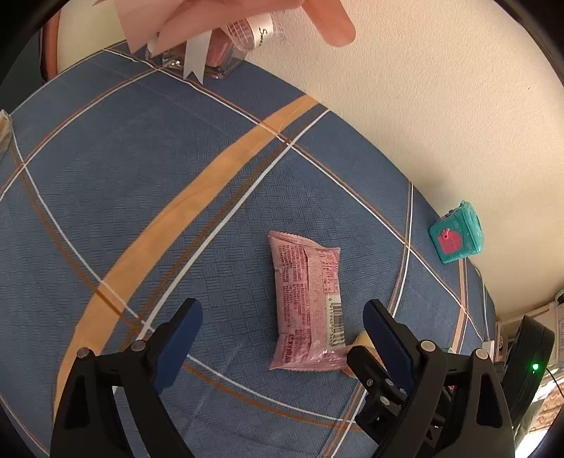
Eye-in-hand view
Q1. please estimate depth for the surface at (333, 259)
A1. 15.8 centimetres.

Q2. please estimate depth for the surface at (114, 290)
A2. 11.5 centimetres.

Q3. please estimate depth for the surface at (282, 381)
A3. 14.4 centimetres.

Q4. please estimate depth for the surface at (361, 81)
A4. 25.2 centimetres.

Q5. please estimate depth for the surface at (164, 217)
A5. 14.9 centimetres.

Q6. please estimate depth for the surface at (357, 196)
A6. 24.7 centimetres.

